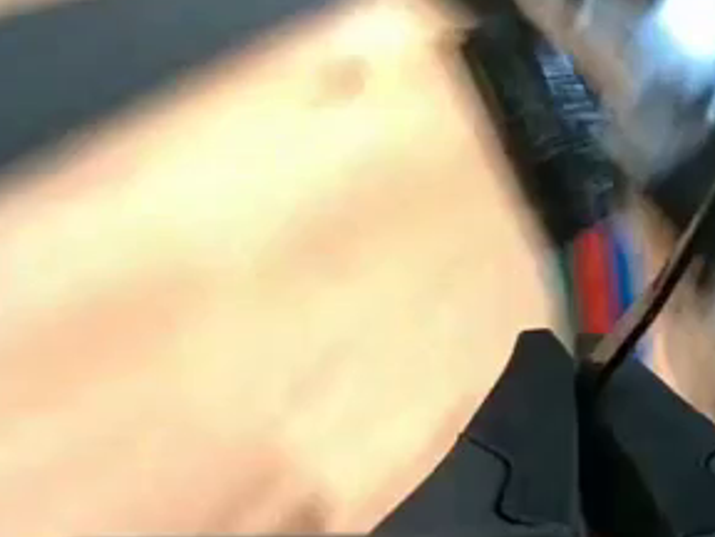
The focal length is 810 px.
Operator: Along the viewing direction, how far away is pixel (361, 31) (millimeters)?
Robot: 368 millimeters.
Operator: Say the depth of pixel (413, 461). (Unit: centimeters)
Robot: 23.3 centimeters.
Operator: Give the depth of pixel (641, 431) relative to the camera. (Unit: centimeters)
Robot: 7.2 centimeters.
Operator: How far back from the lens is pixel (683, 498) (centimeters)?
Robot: 6.0 centimeters.
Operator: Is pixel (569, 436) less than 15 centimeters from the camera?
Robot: Yes.
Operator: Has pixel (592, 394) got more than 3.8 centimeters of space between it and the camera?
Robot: Yes.
